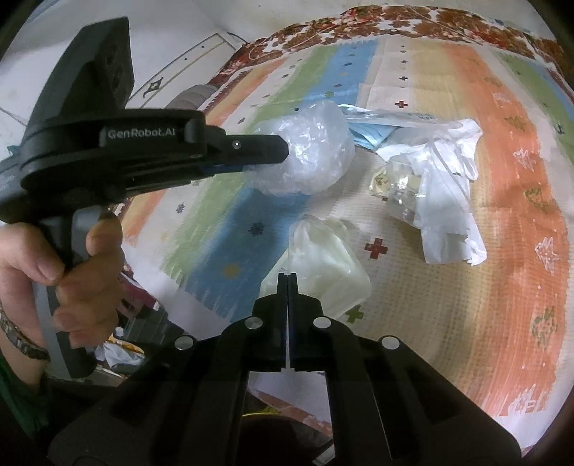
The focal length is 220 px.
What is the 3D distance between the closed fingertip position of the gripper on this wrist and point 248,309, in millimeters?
98

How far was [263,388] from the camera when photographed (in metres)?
0.16

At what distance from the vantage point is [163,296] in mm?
282

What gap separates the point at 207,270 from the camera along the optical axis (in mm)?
257

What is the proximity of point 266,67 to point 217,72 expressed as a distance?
50.1 cm

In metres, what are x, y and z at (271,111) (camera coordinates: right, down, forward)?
(-0.027, -0.237, 0.411)

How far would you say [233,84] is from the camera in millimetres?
729

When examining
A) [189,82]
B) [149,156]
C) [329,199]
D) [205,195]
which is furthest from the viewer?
[189,82]

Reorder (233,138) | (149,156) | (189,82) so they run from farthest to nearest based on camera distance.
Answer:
(189,82)
(233,138)
(149,156)

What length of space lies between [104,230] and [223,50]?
1.41m

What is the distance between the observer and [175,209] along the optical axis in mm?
371

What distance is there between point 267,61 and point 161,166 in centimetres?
92.6

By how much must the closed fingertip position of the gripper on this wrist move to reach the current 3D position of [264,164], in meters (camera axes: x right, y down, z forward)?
(-0.014, -0.076, 0.008)

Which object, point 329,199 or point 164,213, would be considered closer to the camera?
point 329,199

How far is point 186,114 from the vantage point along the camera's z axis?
73 mm

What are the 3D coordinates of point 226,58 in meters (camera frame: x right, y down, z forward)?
(-0.345, -1.001, 1.002)

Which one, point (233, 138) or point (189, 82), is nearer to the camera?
point (233, 138)

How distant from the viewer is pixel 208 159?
9.9cm

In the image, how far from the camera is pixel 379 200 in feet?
0.67

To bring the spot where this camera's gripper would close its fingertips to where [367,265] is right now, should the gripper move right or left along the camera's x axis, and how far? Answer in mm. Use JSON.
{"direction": "right", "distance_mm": 69}

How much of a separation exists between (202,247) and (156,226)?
162 mm

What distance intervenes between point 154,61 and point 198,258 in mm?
1163

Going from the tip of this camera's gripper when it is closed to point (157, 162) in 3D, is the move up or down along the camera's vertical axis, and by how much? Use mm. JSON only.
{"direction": "up", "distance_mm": 63}

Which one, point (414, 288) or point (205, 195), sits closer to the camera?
point (414, 288)

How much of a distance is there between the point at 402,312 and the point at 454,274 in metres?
0.06

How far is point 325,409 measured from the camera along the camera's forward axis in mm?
128

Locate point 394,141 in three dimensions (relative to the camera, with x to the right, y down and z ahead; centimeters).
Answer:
(13.2, -10.3, 22.9)
